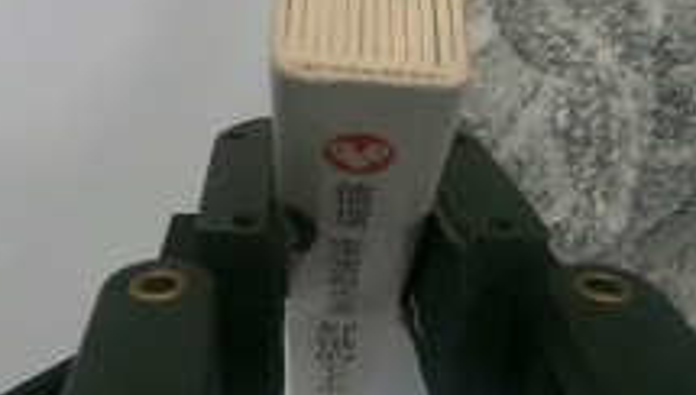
camera depth of the point at <438, 225> = 88 millimeters.
Euclidean distance the point at <305, 273> to the point at <538, 150> = 72 millimeters.
est. distance the point at <276, 263> to the point at <438, 225> = 20 millimeters.
